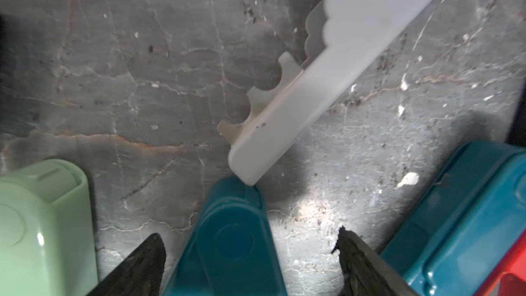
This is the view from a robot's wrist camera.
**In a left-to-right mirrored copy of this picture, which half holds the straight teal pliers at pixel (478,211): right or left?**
Left.

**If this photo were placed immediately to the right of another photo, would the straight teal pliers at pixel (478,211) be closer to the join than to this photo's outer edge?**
No.

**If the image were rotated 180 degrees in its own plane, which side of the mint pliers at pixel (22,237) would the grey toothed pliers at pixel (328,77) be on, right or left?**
Left.

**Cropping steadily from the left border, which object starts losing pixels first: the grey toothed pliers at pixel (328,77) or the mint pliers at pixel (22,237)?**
The mint pliers.

